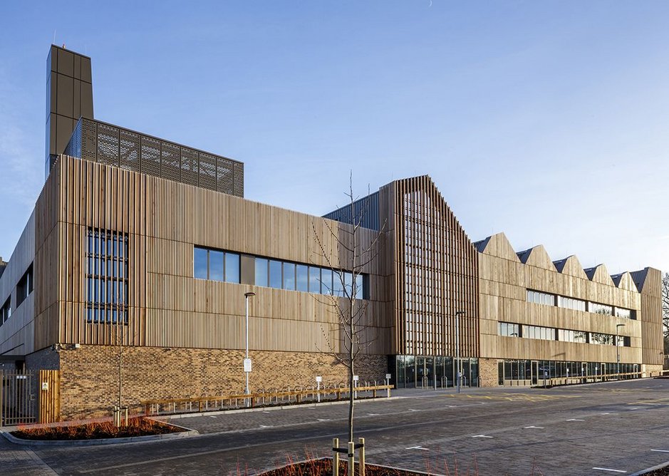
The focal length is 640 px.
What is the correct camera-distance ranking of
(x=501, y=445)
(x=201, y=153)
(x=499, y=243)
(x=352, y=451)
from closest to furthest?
1. (x=352, y=451)
2. (x=501, y=445)
3. (x=201, y=153)
4. (x=499, y=243)

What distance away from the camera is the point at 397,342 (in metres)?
46.4

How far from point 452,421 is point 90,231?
19.8 metres

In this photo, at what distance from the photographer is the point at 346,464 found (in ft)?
44.9

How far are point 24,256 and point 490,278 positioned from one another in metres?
37.1

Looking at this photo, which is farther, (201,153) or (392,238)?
(392,238)

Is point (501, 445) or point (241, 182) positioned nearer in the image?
point (501, 445)

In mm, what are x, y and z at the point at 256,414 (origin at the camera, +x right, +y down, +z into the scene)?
(-3537, 8032, 29312)

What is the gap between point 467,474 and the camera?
1309 cm

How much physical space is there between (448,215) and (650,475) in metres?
40.8

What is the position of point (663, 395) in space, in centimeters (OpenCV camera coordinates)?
(2022, 965, 3953)

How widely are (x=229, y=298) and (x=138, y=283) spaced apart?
5.74 metres

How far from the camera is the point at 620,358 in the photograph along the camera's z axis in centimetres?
7644

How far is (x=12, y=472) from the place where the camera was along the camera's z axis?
589 inches

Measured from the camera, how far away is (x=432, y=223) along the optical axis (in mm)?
50969

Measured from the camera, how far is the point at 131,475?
46.4 feet

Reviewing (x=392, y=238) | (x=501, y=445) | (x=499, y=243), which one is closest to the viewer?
(x=501, y=445)

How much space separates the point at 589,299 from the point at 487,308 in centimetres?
2256

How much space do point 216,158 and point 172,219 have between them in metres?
6.15

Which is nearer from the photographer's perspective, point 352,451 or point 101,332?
point 352,451

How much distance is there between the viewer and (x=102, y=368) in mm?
31312

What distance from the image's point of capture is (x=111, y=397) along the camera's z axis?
31.4 meters

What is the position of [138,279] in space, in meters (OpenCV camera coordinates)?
(-10.20, 2.17, 33.50)
